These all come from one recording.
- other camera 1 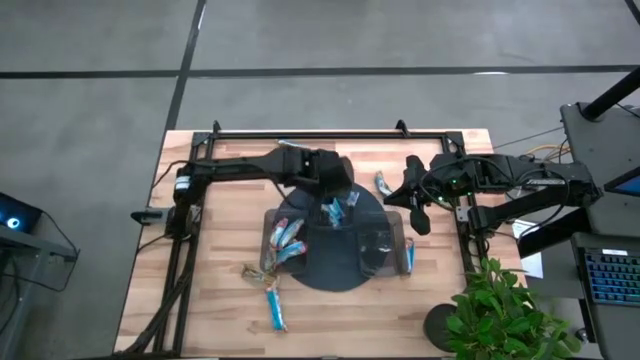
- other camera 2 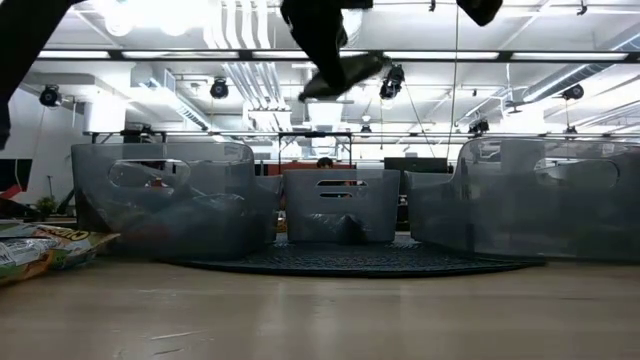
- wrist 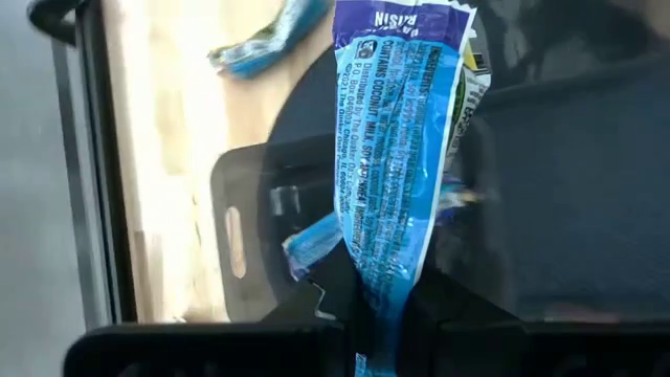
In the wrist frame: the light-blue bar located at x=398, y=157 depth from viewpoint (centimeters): 7.1
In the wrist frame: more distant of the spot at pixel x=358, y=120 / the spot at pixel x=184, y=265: spot at pixel x=184, y=265
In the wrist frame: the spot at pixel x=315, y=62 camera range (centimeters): 31.7
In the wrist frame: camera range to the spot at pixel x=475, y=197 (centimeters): 27.5
